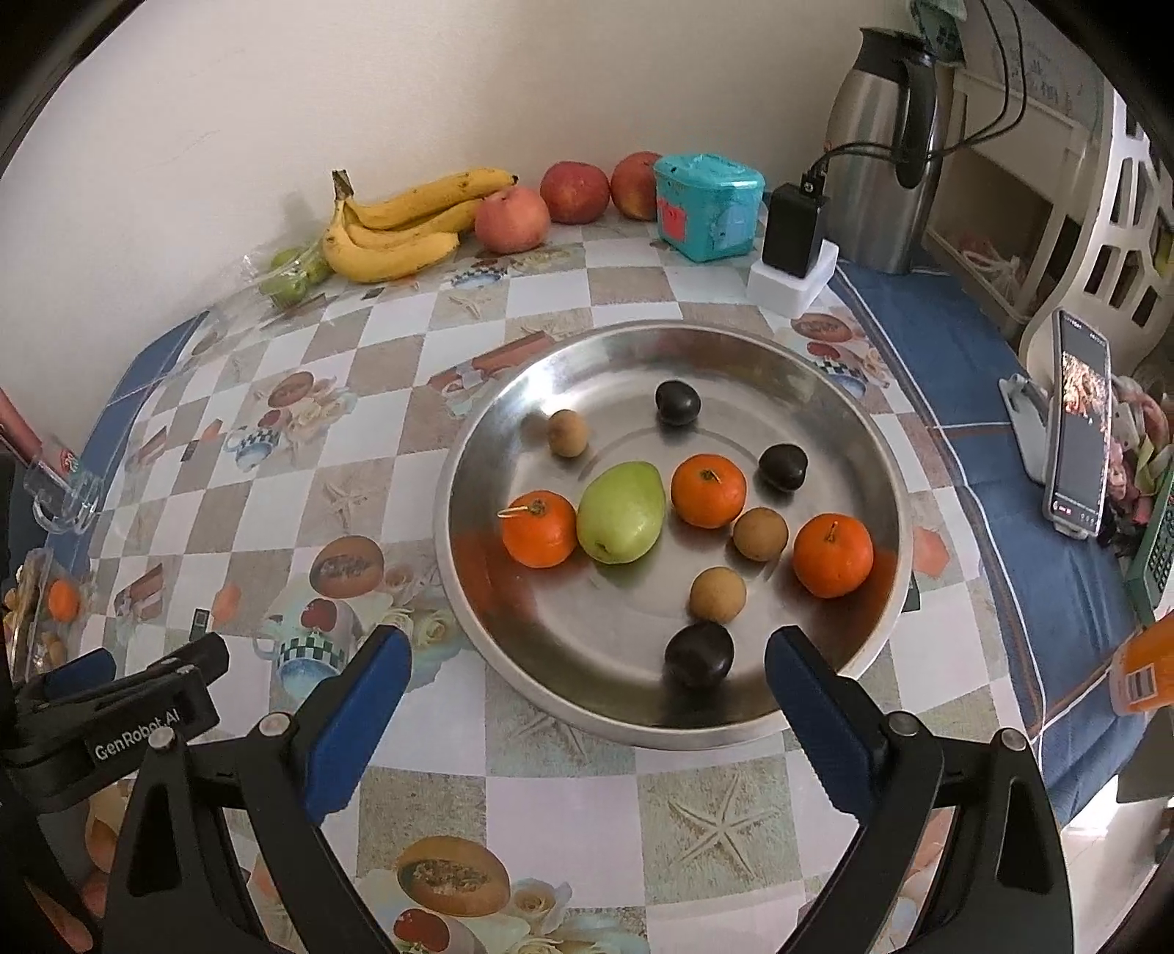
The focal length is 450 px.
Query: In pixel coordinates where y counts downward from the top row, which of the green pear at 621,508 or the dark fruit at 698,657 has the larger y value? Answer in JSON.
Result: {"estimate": "the dark fruit"}
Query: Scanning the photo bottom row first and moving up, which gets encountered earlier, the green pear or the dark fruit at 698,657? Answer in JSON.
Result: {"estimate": "the dark fruit"}
